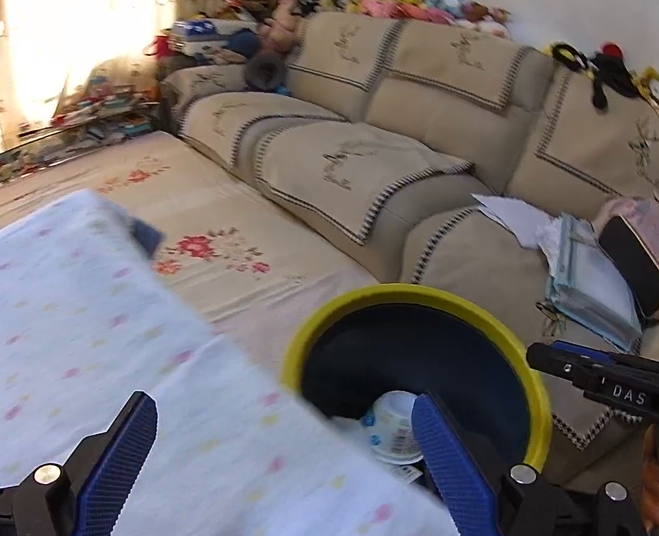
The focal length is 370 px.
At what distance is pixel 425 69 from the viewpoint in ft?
4.463

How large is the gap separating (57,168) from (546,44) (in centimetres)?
250.0

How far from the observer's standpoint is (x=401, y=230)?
96.5cm

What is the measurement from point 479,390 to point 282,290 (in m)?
0.739

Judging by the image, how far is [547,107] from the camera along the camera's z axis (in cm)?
108.5

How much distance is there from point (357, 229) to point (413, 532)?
0.916 meters

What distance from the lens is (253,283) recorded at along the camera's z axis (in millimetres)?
1039

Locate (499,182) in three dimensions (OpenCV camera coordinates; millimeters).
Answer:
(622, -317, 1229)

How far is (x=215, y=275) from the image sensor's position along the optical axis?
104.9 cm

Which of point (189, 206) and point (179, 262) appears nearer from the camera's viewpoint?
point (179, 262)

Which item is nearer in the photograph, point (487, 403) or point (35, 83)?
point (487, 403)

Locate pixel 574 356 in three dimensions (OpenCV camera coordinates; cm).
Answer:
(15.6, 5.0, 19.3)

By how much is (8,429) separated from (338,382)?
29.9 centimetres

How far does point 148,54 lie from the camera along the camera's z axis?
2012 millimetres

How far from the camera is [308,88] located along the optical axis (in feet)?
5.912

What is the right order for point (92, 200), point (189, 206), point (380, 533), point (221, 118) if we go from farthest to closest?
point (221, 118) → point (189, 206) → point (92, 200) → point (380, 533)

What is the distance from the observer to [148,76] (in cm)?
214.0

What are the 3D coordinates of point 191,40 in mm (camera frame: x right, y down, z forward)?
(-726, -1321, 1725)

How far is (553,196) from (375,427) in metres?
1.063

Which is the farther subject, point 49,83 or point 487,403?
point 49,83

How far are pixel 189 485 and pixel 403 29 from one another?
1795 mm

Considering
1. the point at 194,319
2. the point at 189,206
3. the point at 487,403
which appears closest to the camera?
the point at 194,319

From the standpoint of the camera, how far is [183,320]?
0.731ft
